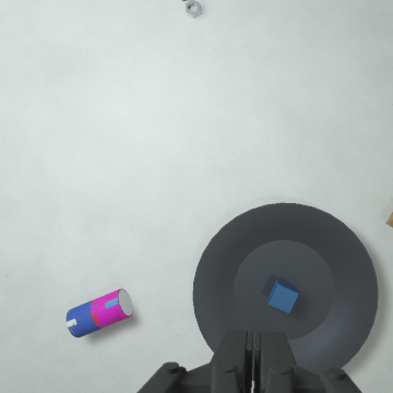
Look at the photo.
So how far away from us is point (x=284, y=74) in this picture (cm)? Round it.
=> About 42 cm.
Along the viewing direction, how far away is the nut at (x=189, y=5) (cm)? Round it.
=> It's about 43 cm away.
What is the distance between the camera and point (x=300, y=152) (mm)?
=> I'd estimate 416 mm.
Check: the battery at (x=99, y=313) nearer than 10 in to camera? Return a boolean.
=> False
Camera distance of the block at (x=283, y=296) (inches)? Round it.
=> I'd say 16 in.
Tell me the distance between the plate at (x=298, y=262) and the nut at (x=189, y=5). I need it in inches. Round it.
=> Just about 12 in.
